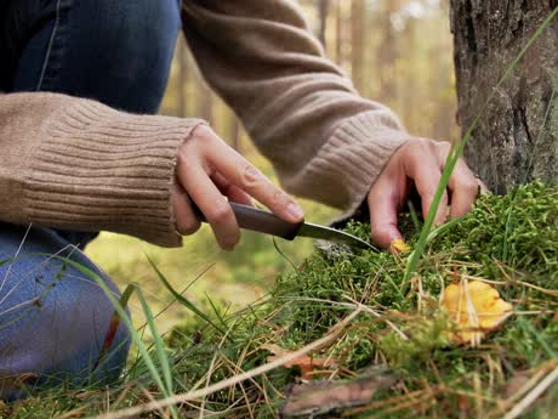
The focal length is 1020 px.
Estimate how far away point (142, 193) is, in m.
0.915
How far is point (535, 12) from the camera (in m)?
0.901
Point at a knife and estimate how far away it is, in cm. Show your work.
Location: (288, 228)
Endpoints: (193, 207), (375, 248)
Size in pixels = sqrt((375 - 193)^2 + (248 - 207)^2) = 187 px
True size: about 17.1 cm
Distance from the camera = focal length * true size / size in pixels = 1020 * 17.1 / 187 = 93.3 cm
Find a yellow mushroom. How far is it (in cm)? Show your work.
Location: (474, 310)
Endpoints: (440, 296), (504, 321)
Size in pixels = sqrt((504 - 440)^2 + (321 - 296)^2) = 69 px
True size: about 4.8 cm
Distance from the camera = focal length * true size / size in pixels = 1020 * 4.8 / 69 = 71.0 cm
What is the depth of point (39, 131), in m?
0.956
